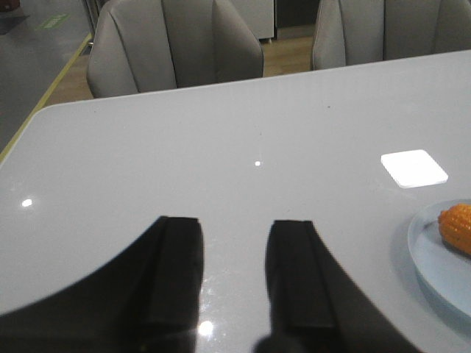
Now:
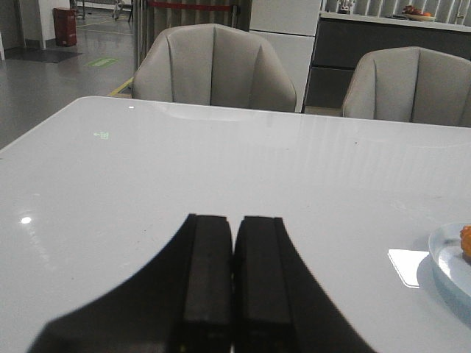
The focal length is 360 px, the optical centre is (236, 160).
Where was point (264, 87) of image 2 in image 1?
[227, 47]
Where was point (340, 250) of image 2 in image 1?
hidden
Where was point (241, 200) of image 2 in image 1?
[221, 218]
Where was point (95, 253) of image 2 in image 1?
hidden
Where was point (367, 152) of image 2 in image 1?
[341, 117]
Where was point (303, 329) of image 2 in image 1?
on the gripper
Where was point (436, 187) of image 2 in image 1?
[413, 150]
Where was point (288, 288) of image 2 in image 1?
on the gripper
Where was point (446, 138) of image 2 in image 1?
[420, 76]
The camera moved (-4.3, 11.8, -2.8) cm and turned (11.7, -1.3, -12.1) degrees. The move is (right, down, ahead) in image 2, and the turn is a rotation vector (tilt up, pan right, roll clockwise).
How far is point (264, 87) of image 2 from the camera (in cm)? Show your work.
Match in image 1: (227, 47)
Lens distortion: small
With the camera's turn undone = (227, 47) rotated by (-11.7, 1.3, 12.1) degrees = (251, 125)
Disparity in y = 125 - 87 = 38 px
Pixels from centre = 125 - 160 = -35 px
Depth = (focal length × move down - pixels from centre × move ahead) / disparity = (360 × 11.8 - (-35) × (-2.8)) / 38 = (4248 - 98) / 38 = 4150 / 38 = 109.2 cm
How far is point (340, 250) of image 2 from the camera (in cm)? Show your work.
Match in image 1: hidden, so can't triangulate
Depth by eye ≈ 41.3 cm
